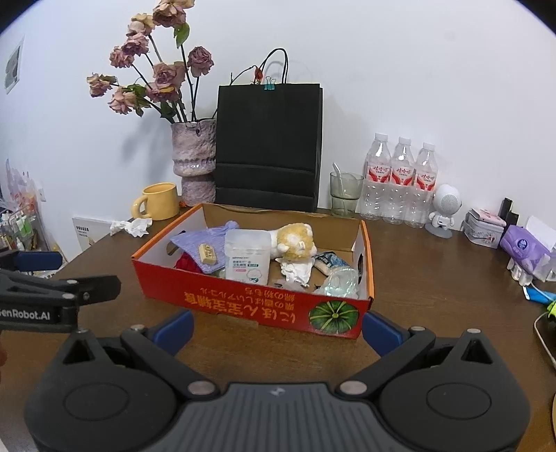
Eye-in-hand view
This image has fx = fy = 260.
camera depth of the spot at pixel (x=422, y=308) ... 36.2 cm
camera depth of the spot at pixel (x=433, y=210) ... 60.3 cm
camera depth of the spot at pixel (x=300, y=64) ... 54.3 cm
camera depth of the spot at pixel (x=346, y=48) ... 49.0 cm
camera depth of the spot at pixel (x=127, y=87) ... 46.7 cm
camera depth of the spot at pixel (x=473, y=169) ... 54.1 cm
